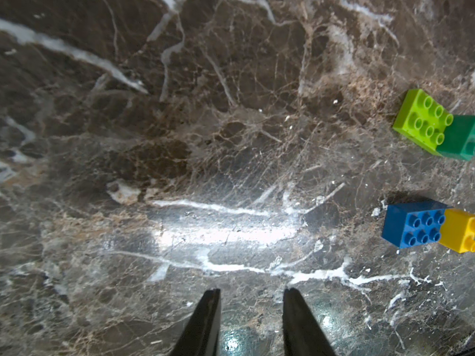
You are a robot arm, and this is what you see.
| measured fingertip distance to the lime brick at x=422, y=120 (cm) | 18.6 |
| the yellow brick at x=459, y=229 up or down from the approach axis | down |
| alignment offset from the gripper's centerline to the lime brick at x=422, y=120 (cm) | 13.9 right / 4.4 up |
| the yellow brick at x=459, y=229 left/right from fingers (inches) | 7.2 right |
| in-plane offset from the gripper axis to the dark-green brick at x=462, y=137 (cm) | 17.2 right / 3.2 up |
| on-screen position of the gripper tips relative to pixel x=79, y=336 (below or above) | above |
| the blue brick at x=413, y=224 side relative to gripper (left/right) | right |
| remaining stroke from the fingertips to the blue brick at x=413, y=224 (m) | 0.087 |
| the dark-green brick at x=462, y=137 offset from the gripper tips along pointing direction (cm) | 11.0 |
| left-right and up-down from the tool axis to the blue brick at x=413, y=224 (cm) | 13.8 right / 3.2 down |
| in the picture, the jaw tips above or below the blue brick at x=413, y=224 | below |
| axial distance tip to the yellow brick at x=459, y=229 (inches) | 3.5 |
